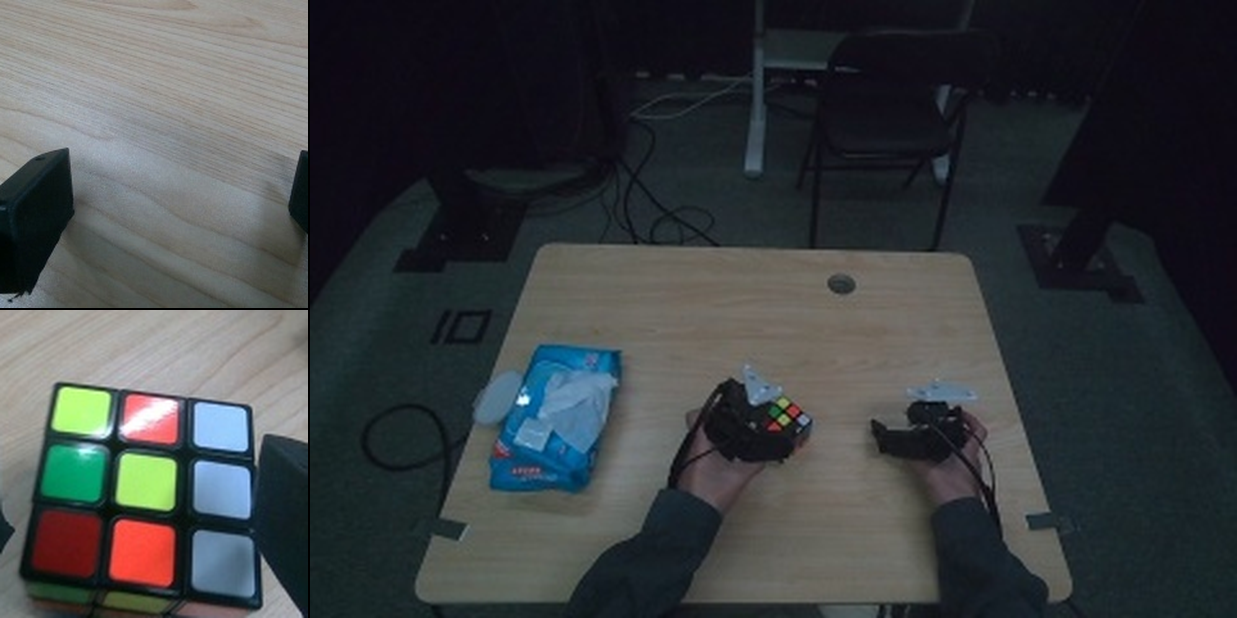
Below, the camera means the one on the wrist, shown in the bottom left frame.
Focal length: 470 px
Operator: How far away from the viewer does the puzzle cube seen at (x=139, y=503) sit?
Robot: 114mm
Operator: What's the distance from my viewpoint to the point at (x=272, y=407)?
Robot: 207mm
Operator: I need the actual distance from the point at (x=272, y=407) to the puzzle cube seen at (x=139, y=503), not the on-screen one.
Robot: 112mm
